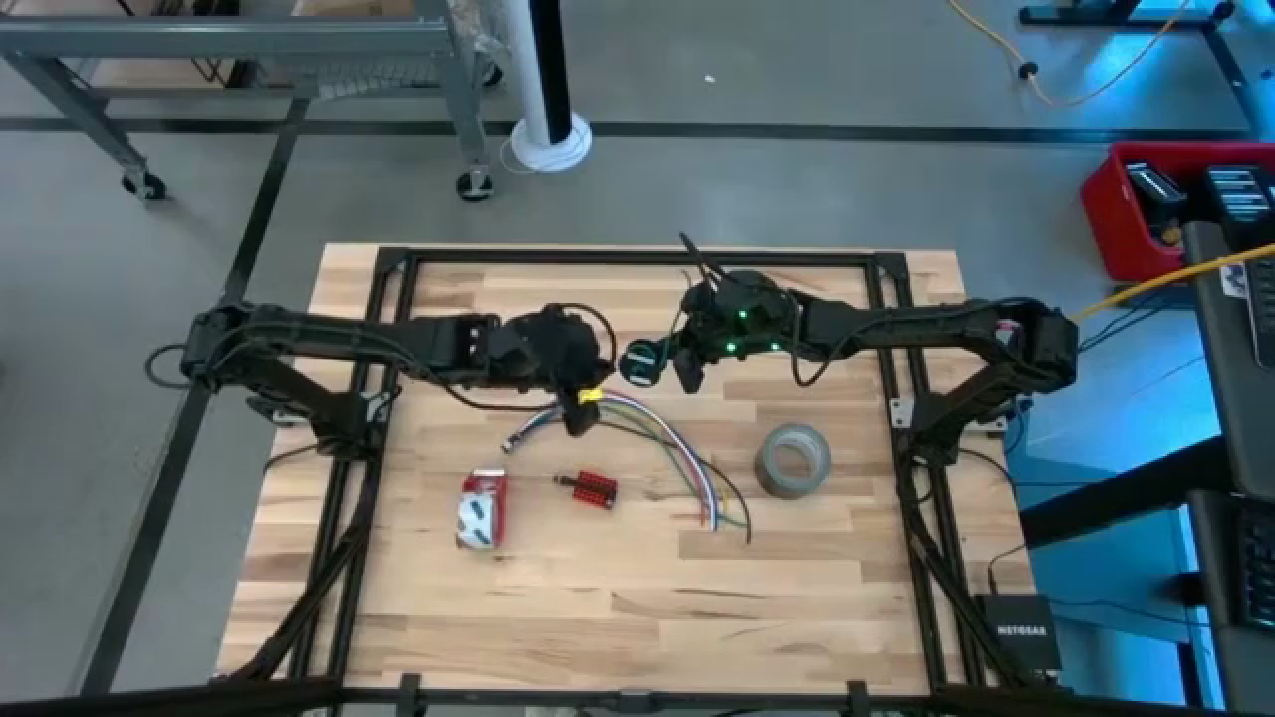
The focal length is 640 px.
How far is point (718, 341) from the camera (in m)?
0.87
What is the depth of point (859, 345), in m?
0.79
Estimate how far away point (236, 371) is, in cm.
68.0
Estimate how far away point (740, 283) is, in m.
0.80
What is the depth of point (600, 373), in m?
0.86
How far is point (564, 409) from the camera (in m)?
0.81
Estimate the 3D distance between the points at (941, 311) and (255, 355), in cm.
75.6
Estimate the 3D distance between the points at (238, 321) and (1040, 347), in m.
0.89
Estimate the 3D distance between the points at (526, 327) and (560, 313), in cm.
9.2
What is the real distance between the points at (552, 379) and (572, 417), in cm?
5.4
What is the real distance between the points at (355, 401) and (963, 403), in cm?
84.3
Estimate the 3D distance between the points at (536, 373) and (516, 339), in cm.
9.9
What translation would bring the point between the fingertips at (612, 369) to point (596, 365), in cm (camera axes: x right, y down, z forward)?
-2.1, -0.6, -1.9
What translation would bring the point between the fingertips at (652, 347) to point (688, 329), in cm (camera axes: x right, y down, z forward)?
5.1, -2.5, -3.3
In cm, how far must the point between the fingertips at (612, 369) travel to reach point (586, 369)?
7.3
